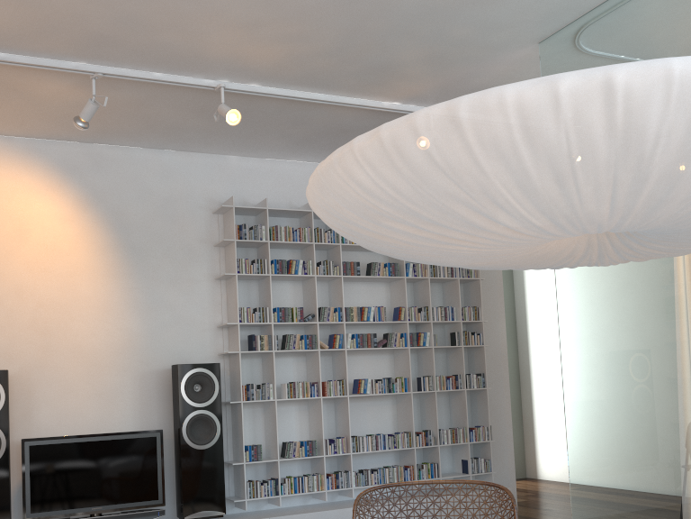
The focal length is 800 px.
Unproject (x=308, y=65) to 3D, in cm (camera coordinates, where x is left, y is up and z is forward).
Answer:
(19, 99, 420)

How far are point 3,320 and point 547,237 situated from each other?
3919 mm

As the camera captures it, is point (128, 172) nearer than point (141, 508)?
No

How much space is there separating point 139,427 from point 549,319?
5.21 meters

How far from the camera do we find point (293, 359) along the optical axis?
5.60 metres

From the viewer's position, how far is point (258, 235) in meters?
5.42

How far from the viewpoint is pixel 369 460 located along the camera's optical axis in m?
5.72

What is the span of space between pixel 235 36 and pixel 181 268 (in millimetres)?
1967

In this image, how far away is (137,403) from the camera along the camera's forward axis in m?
5.06

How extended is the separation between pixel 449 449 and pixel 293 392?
1461 millimetres

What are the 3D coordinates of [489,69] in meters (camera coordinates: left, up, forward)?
(-0.77, 1.01, 4.39)

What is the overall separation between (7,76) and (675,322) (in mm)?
3393

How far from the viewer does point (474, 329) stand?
618 cm

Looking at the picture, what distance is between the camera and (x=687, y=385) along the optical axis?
3162 mm

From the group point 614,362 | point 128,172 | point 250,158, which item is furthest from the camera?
point 250,158

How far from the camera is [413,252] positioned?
2.09 metres

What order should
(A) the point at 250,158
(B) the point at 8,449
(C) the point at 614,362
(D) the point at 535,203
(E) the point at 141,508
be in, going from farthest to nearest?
(A) the point at 250,158 → (E) the point at 141,508 → (B) the point at 8,449 → (C) the point at 614,362 → (D) the point at 535,203

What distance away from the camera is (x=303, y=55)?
4.07 meters

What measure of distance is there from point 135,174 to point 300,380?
70.7 inches

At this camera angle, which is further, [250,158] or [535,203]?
[250,158]

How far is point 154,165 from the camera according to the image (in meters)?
5.39

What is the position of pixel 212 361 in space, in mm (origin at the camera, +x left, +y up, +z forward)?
(897, -690, 5334)

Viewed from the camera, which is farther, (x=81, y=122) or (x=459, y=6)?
(x=81, y=122)
